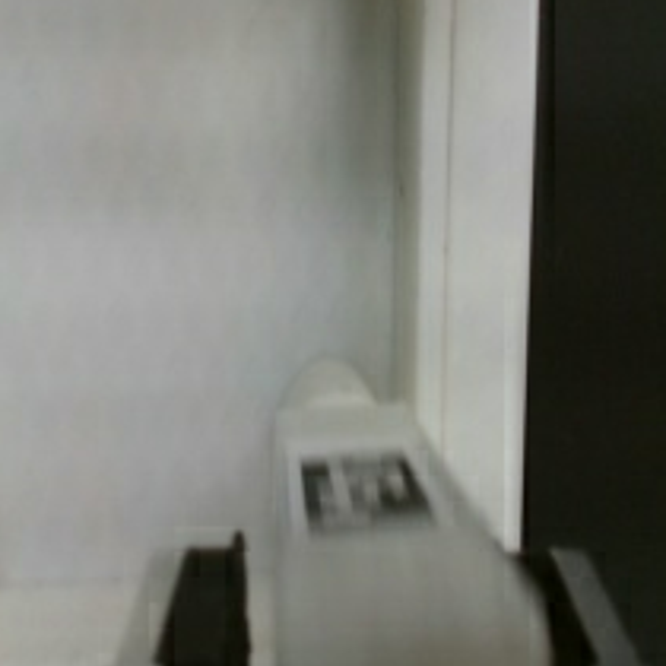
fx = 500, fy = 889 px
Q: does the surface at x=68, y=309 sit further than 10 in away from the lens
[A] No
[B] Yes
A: A
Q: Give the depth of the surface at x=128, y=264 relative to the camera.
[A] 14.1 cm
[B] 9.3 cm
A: A
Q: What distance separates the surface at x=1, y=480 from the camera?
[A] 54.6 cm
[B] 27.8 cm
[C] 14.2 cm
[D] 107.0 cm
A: C
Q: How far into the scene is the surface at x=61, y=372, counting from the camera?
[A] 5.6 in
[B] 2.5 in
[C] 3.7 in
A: A
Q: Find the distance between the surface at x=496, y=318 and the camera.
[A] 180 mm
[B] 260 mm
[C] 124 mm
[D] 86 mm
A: C
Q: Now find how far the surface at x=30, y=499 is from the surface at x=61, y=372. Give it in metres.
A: 0.023 m
